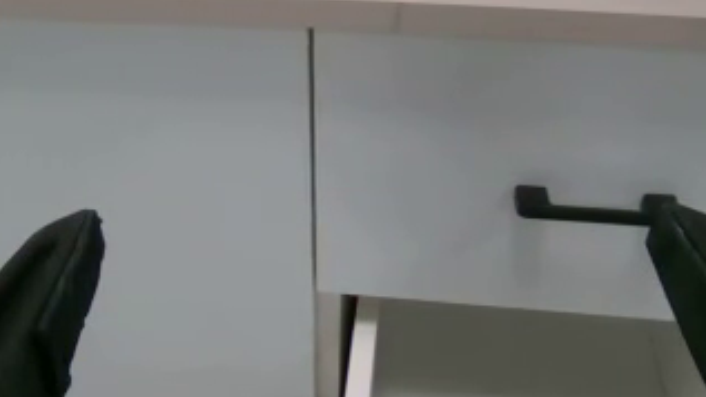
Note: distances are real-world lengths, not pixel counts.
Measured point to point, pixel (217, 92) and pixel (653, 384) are 50 cm apart.
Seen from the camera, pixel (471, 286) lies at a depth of 52 cm.
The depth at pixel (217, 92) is 45 cm.
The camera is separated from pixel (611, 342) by 72 cm.
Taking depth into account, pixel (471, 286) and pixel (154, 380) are 29 cm apart.
